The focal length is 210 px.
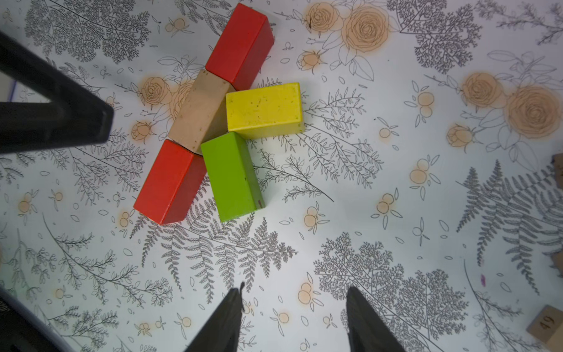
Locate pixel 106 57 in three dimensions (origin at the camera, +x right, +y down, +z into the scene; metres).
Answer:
(-0.184, -0.116, 0.232)

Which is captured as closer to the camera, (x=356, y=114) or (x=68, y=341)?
(x=356, y=114)

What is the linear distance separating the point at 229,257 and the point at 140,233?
92 millimetres

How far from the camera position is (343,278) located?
0.173 meters

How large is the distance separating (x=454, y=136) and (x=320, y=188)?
0.382 feet

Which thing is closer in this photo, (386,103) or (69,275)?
(386,103)

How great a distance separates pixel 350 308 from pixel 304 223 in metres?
0.100

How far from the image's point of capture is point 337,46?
7.52 inches

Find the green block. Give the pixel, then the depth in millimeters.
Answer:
(231, 176), 167 millimeters

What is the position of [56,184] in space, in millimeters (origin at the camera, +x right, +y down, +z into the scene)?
(-232, 8, 229)

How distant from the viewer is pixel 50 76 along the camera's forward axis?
8.0 centimetres

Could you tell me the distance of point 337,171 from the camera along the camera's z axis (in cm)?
18.1

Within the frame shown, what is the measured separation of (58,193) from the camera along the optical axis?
8.95 inches

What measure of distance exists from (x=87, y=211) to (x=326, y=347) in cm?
25.6

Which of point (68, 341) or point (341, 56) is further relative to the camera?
point (68, 341)

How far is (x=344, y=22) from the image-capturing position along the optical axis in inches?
7.55

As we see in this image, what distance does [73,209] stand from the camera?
223 millimetres

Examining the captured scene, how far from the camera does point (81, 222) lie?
21.9cm
